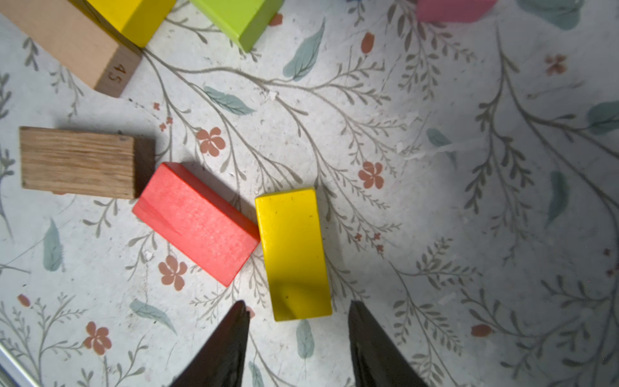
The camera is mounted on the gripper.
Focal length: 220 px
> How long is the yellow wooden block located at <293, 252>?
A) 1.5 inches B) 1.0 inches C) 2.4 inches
C
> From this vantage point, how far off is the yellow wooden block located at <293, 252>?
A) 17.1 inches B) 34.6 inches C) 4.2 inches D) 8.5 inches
C
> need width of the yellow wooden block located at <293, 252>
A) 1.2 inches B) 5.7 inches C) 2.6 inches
A
